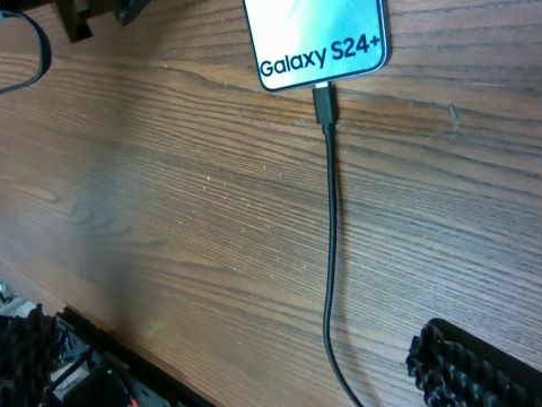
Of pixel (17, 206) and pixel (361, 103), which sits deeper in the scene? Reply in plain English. I'd go with pixel (17, 206).
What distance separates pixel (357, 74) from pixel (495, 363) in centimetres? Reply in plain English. About 15.4 centimetres, straight-line.
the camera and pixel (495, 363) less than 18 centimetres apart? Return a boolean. true
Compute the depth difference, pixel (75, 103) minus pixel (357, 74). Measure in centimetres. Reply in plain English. It's 14.3 centimetres farther away.
